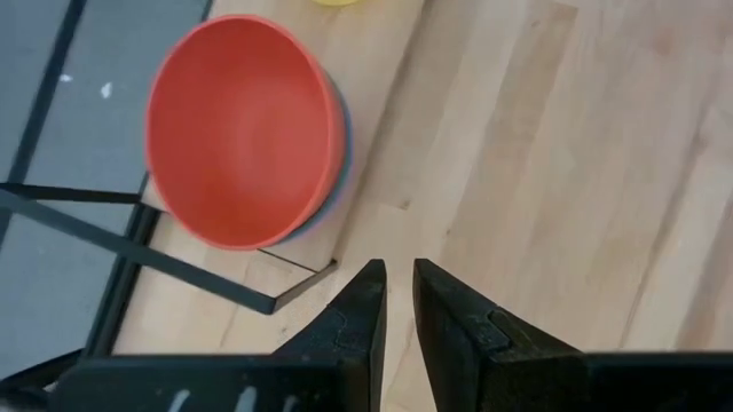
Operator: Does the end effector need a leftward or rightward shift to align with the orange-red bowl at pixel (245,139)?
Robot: left
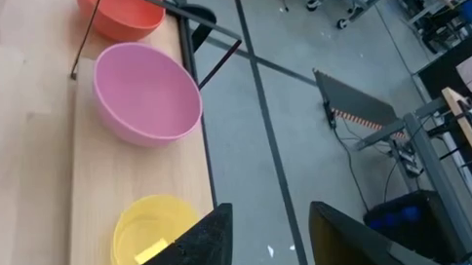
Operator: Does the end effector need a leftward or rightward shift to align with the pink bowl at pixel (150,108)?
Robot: left
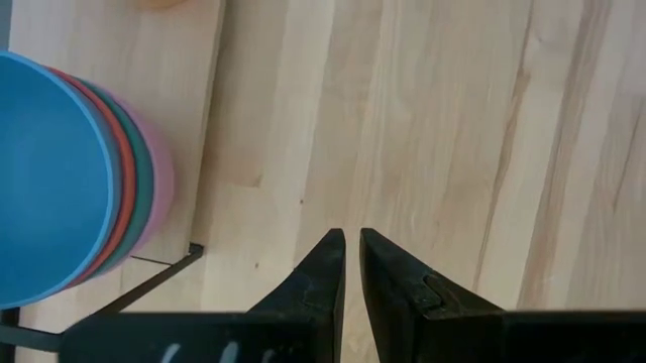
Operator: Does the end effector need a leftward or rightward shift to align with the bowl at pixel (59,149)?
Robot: left
